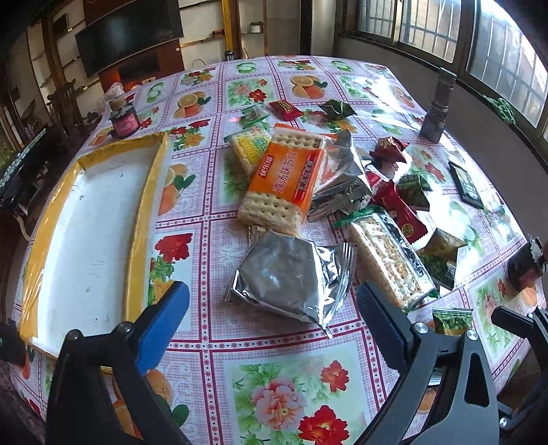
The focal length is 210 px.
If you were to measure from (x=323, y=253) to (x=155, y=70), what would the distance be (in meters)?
2.586

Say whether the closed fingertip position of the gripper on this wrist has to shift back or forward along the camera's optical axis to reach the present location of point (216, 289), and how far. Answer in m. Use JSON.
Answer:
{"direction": "forward", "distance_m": 0.030}

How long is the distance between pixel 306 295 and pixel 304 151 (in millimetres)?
131

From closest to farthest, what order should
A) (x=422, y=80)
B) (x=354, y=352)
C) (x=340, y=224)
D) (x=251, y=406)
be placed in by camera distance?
(x=251, y=406) < (x=354, y=352) < (x=340, y=224) < (x=422, y=80)

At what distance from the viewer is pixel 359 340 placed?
0.132 m

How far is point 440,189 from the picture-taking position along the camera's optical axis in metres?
0.221

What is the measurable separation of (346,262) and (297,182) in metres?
0.080

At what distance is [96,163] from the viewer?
242 millimetres

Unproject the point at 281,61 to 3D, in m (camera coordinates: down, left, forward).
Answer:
(-0.424, -0.024, 0.421)

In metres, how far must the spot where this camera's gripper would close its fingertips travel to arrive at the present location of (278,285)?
0.011

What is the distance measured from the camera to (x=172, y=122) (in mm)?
337

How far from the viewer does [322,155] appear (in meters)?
0.189

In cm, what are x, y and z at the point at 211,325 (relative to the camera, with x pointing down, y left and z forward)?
(7.5, 4.6, 14.4)

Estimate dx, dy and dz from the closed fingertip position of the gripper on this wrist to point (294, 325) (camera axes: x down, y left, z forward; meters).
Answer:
(0.039, -0.016, 0.013)

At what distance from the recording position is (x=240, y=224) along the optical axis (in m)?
0.197

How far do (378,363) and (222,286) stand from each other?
0.458 feet

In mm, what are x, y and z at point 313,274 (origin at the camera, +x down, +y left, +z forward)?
(34, -29, 142)

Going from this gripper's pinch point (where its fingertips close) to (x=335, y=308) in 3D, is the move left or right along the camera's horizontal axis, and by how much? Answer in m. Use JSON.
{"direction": "right", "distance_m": 0.046}

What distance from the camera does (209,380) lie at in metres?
0.118

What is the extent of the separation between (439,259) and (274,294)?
151 mm

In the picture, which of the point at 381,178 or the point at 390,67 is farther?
the point at 390,67

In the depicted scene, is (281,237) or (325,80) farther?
(325,80)

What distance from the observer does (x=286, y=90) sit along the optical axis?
0.355m

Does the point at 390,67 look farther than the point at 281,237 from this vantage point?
Yes

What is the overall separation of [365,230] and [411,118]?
355mm

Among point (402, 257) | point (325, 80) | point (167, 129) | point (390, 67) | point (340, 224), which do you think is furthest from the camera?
point (390, 67)

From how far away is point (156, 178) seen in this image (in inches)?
8.00
